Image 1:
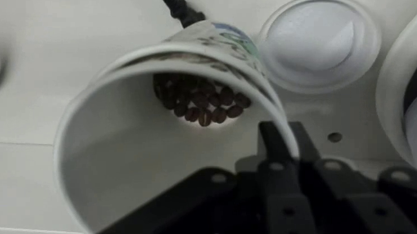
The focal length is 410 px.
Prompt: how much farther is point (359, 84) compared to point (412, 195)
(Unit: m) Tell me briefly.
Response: Approximately 0.232 metres.

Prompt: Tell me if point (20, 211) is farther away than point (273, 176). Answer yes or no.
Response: Yes

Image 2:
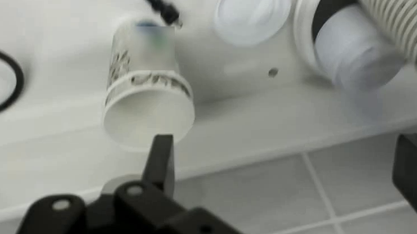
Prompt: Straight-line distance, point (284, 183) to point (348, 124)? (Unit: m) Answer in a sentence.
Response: I get 0.118 metres.

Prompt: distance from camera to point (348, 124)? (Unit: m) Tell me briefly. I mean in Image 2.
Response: Somewhere near 0.535 metres.

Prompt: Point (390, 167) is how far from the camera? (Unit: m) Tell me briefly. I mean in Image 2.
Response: 0.498 metres from the camera.

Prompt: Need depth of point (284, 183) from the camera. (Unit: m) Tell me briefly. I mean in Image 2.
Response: Around 0.500 metres.

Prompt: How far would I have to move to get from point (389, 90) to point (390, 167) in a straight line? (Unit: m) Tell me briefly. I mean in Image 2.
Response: About 0.122 metres.

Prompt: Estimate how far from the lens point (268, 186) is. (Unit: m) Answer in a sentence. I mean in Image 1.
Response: It's roughly 0.117 metres from the lens.

